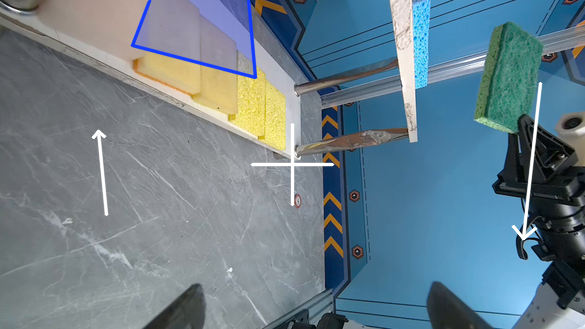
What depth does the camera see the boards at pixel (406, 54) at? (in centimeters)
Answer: The boards at pixel (406, 54) is at a depth of 22.3 centimeters.
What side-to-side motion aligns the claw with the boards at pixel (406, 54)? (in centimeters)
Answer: I need to move sideways to line up with the boards at pixel (406, 54), and the move is 9.0 centimeters right.
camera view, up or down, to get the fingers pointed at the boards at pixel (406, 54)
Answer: For the fingers to point right at the boards at pixel (406, 54), the wrist-cam view says move up.
